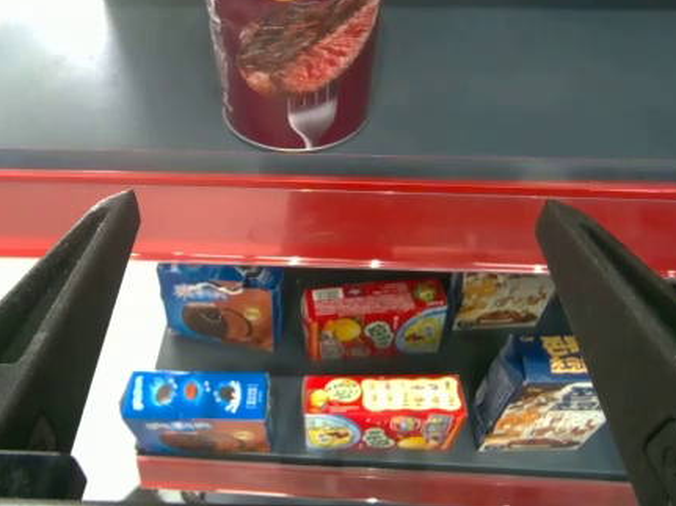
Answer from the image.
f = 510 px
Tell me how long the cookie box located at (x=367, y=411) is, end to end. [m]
0.133
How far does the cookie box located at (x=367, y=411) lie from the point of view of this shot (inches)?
16.6
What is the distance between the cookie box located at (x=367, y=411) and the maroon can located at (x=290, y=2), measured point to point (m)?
0.348
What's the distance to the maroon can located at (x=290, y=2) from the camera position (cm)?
15.3
